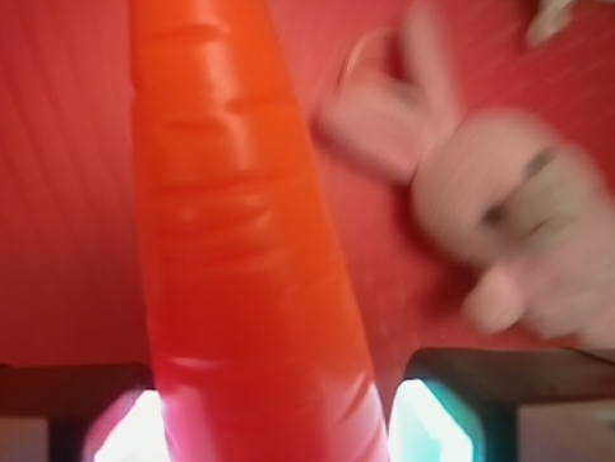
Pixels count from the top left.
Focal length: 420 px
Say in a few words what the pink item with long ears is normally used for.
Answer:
Playing with or cuddling
Depth estimate for the point at [393, 278], please. [meters] Round it.
Answer:
around 0.13m
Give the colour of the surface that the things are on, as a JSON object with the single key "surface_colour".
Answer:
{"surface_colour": "red"}
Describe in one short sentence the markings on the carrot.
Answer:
It has short grooves running across its smooth, shiny surface.
what is distance of the point at [352, 193] to the camera
[meters] Round it.
Answer:
around 0.13m
Estimate how far from the lens the point at [4, 157] is. [meters] Round it.
Answer:
around 0.11m
Distance from camera to the bunny at [514, 220]: does it exceed 0.06m?
Answer:
yes
